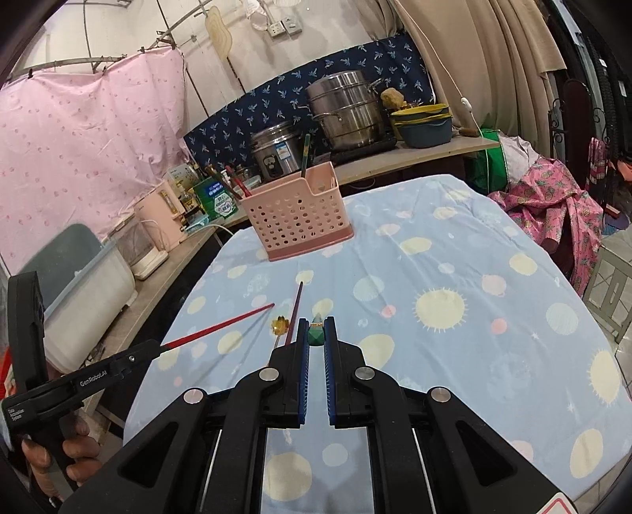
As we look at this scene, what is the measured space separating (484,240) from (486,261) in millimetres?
50

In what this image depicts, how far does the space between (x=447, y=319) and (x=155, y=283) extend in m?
0.710

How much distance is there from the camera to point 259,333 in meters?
0.343

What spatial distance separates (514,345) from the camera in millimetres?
179

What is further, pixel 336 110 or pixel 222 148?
pixel 222 148

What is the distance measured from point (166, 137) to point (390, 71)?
49.21 inches

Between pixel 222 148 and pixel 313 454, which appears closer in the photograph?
pixel 313 454

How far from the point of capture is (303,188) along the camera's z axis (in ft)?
1.370

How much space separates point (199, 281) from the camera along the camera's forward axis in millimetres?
568

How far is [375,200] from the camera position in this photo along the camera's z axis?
572mm

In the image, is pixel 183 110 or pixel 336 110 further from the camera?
pixel 183 110

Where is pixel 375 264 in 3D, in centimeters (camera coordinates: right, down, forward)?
(8.9, -0.2, 37.1)

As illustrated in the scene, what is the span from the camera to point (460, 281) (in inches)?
10.89

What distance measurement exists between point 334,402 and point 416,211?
469 mm

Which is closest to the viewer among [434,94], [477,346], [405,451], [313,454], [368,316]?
[405,451]

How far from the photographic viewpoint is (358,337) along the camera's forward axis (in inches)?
10.87

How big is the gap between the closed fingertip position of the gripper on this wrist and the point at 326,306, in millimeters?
210

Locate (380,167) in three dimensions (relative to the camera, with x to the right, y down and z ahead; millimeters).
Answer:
(200, -310, 716)

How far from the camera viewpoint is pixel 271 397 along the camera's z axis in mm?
68

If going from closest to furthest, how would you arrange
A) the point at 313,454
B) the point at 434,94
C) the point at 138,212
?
the point at 313,454, the point at 138,212, the point at 434,94

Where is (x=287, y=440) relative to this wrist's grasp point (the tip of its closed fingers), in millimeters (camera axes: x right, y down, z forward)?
(-31, 137, 69)

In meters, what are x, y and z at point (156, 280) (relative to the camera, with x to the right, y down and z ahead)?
(-0.476, 0.043, 0.611)

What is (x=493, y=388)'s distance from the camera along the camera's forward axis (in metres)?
0.160

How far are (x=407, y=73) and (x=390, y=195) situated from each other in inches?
33.54

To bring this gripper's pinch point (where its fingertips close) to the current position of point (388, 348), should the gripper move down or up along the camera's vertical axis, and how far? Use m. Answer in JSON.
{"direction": "down", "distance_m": 0.053}

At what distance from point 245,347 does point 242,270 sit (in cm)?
22.0

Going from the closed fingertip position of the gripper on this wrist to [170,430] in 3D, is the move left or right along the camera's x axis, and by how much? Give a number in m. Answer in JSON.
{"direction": "left", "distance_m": 0.042}
